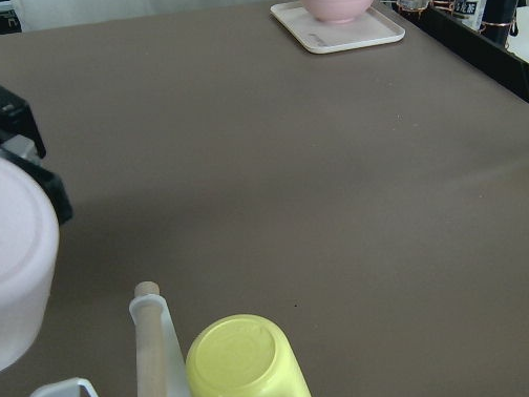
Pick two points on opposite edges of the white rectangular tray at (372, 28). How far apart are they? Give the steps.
Actual span ~ 26.3 cm
Edges: (283, 25), (403, 35)
Apparent span = sqrt((403 - 283)**2 + (35 - 25)**2) = 120 px
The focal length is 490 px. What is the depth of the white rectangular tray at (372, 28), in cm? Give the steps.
Depth = focal length * actual span / apparent span = 490 * 26.3 / 120 = 107.4 cm
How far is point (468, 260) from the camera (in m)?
0.529
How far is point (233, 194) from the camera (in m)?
0.631
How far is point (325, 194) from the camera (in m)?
0.625
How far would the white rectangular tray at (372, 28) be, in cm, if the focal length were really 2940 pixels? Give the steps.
Depth = focal length * actual span / apparent span = 2940 * 26.3 / 120 = 644.4 cm
